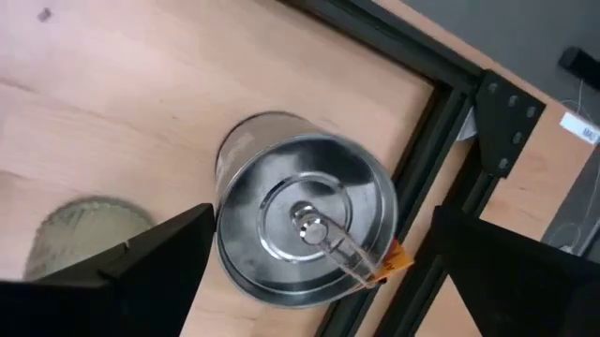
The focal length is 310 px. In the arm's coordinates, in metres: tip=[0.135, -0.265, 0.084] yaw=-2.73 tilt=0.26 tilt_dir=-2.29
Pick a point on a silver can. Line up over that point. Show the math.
Silver can: pixel (307, 210)
Where the gripper would land: (314, 203)
Error right in the picture: about -0.003 m
Error up in the picture: about -0.002 m
Picture right, in the arm's axes = (cos(yaw), sin(yaw)) = (cos(-2.73), sin(-2.73)) = (-0.916, -0.400)
Picture up, in the arm's axes = (-sin(yaw), cos(yaw)) = (0.400, -0.916)
Move = error right * picture right + error up * picture up = -0.003 * (-0.916, -0.400) + (-0.002) * (0.400, -0.916) = (0.002, 0.003) m
New position = tip + move = (0.135, -0.265) + (0.002, 0.003) = (0.137, -0.262) m
Distance to move = sqrt(0.002^2 + 0.003^2) = 0.004 m
Lined up before the move (within 0.02 m)? 0.004 < 0.02, so yes
